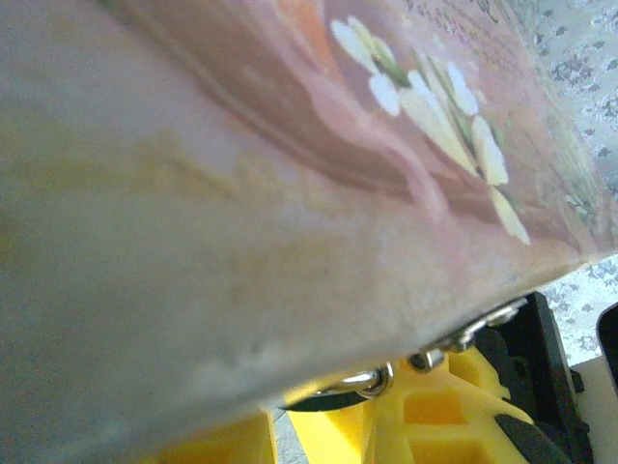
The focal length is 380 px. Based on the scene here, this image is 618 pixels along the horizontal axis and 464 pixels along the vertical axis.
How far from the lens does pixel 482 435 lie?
57mm

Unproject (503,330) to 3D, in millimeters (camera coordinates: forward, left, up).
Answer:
(142, -72, -37)

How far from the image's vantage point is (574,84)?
1.766ft

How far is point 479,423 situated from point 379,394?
18 millimetres

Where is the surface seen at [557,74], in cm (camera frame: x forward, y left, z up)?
(55.0, -35.8, 23.1)

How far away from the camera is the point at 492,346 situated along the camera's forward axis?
0.126 meters

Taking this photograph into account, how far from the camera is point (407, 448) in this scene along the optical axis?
57 mm

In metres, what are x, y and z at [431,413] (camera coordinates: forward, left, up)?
(0.065, -0.020, -0.031)

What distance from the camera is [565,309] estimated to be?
0.585m

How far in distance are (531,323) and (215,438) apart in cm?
12.5

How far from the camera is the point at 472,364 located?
0.118 m

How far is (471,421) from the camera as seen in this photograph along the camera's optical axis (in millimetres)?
60

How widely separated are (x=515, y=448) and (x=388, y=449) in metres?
0.018

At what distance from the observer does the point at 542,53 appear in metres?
0.557

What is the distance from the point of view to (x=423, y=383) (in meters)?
0.071
